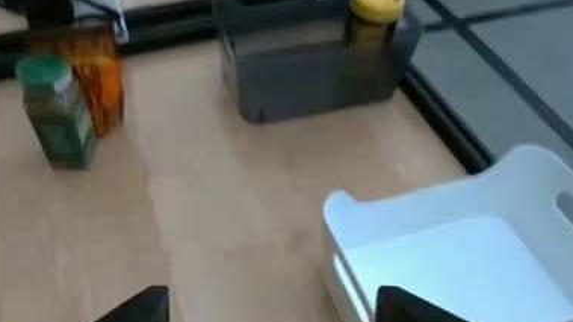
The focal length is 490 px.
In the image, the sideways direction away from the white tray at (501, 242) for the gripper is left.
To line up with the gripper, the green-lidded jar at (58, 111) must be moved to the right in this image.
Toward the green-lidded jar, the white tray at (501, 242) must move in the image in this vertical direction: up.
